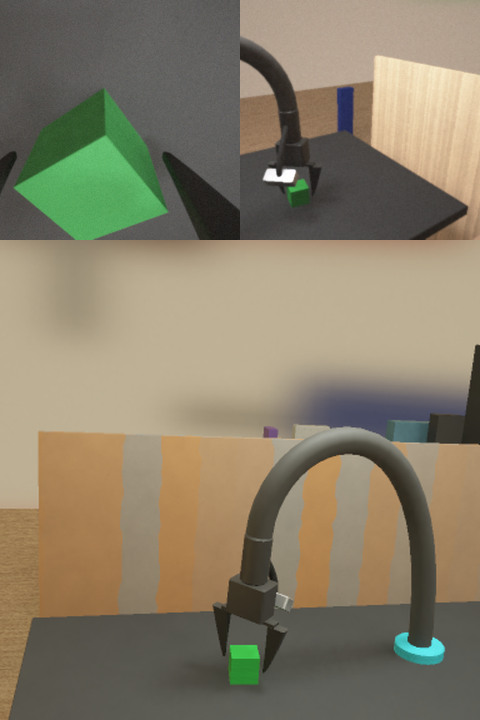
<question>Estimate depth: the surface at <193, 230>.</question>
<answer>172 millimeters</answer>
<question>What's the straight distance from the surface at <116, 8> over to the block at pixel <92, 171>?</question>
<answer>71 millimeters</answer>
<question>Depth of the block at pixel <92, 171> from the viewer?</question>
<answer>76 millimeters</answer>
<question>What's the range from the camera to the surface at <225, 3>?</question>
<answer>95 millimeters</answer>
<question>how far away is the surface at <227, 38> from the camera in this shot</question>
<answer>103 millimeters</answer>
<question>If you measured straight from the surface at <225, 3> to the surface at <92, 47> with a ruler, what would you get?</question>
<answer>58 millimeters</answer>
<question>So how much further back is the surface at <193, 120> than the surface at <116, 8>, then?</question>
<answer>32 millimeters</answer>
